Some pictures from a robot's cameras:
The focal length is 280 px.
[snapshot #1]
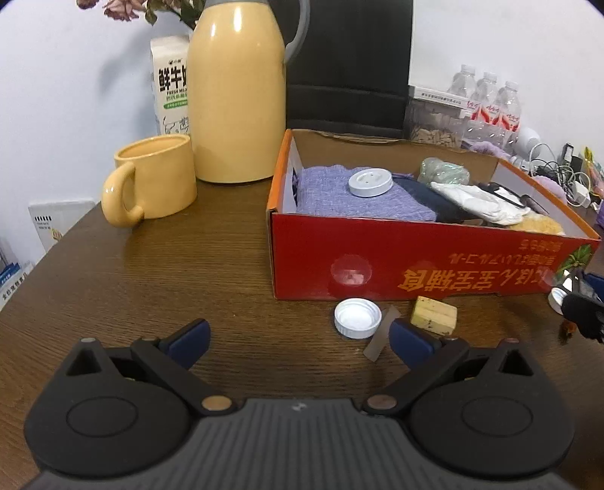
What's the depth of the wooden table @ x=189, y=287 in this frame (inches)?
8.1
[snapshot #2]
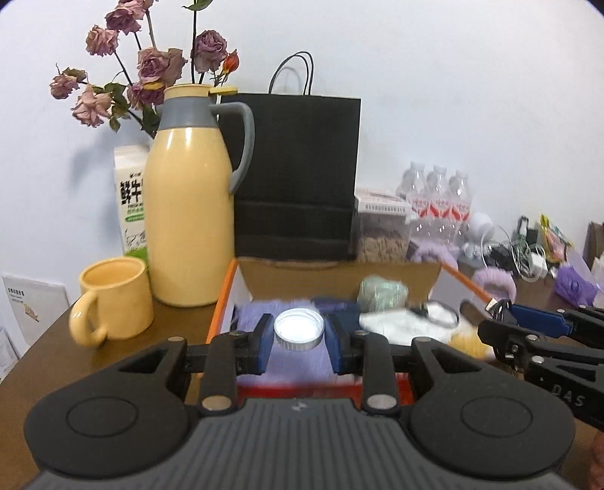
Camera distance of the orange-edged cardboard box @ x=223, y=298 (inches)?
10.8
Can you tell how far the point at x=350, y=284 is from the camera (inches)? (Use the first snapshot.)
7.2
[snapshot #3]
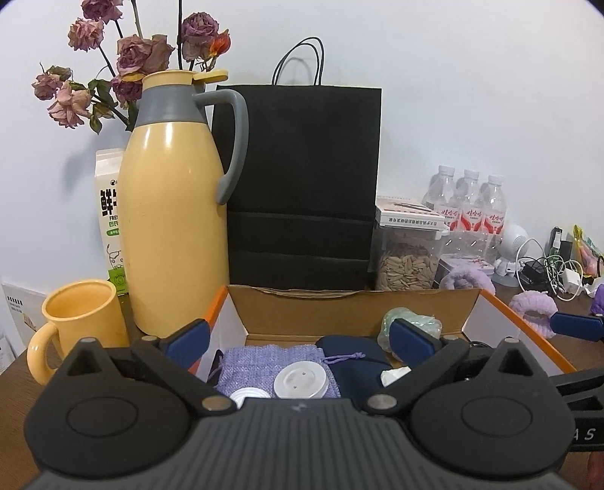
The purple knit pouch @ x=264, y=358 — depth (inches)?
8.8
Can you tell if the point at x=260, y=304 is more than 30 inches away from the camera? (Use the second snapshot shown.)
No
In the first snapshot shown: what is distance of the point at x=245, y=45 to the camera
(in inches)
10.3
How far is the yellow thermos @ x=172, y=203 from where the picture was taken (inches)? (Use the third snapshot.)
10.3
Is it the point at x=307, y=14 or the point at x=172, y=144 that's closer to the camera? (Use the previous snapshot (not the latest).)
point at x=172, y=144
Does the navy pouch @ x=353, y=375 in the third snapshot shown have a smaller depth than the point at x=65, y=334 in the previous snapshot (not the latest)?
Yes
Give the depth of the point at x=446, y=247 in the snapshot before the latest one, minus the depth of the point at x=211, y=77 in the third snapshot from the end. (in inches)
9.6
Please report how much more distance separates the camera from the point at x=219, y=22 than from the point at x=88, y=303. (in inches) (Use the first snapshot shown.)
2.5
